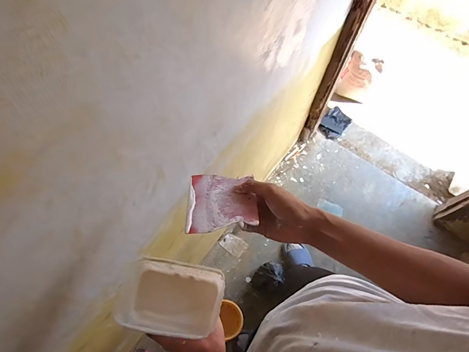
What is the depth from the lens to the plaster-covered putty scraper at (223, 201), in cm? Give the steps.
Edge pixels: (187, 207), (257, 207)
Real size across the line of sight ~ 10.7 cm
Size in pixels = 257 - 187 = 70 px
Focal length ~ 310 px
Depth = focal length * real size / size in pixels = 310 * 10.7 / 70 = 47.4 cm
